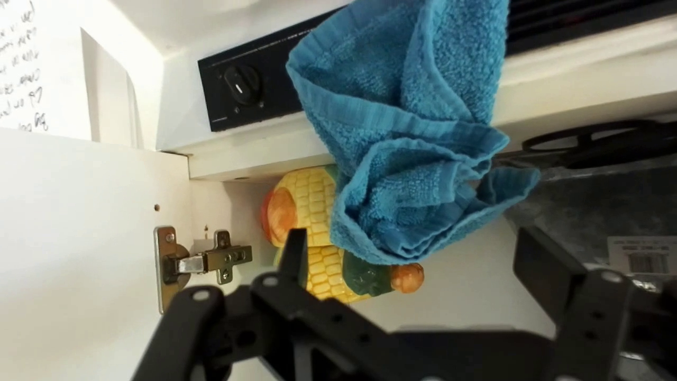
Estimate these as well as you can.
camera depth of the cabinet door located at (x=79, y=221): 24 cm
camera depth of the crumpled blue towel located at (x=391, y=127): 20 cm
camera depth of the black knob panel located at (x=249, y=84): 25 cm
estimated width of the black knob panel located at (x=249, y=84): 2 cm
